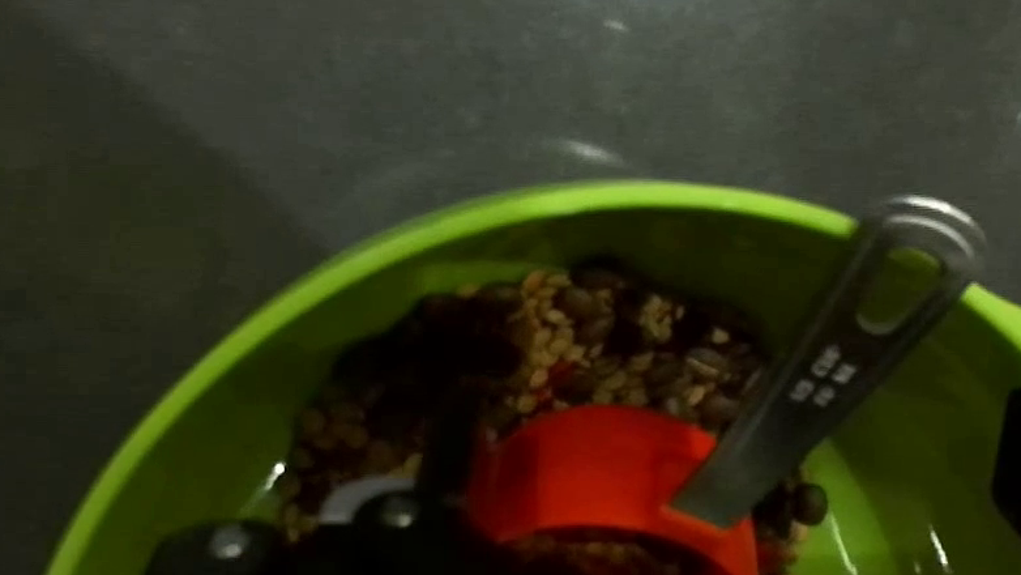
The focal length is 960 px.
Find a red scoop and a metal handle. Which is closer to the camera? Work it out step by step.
Red scoop: pixel (589, 469), depth: about 19.2 cm
Metal handle: pixel (850, 349), depth: about 14.9 cm
Comparison: 14.9 < 19.2
Answer: metal handle
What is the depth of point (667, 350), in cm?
21.4
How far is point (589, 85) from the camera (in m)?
0.221
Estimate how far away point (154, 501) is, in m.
0.152
